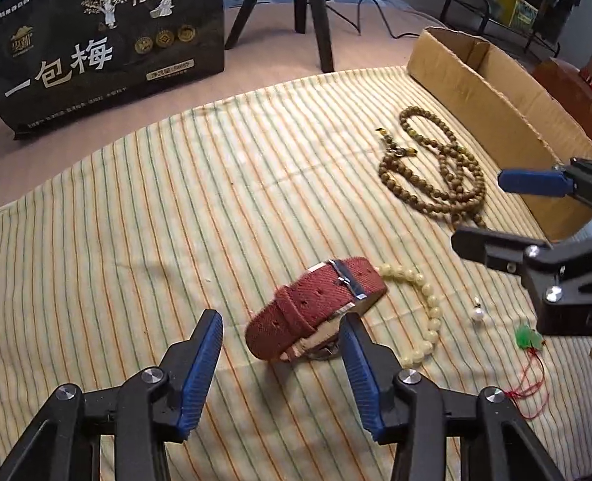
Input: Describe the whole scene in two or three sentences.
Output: A striped cloth is spread out with a red strap, strings of beads and a small green item on a red cord lying on it. Dark gripper fingers reach in from the bottom and right edges. A black package with Chinese characters and an open cardboard box sit toward the back.
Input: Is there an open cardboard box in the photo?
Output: Yes, there is an open cardboard box.
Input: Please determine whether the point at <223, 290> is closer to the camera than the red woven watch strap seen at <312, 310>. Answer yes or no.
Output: No
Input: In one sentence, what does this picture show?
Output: Robot grippers are positioned over a striped cloth with a red strap and several pieces of beaded jewelry on it.
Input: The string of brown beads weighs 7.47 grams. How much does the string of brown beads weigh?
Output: 7.47 grams
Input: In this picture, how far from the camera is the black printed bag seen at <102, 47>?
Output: 17.6 cm
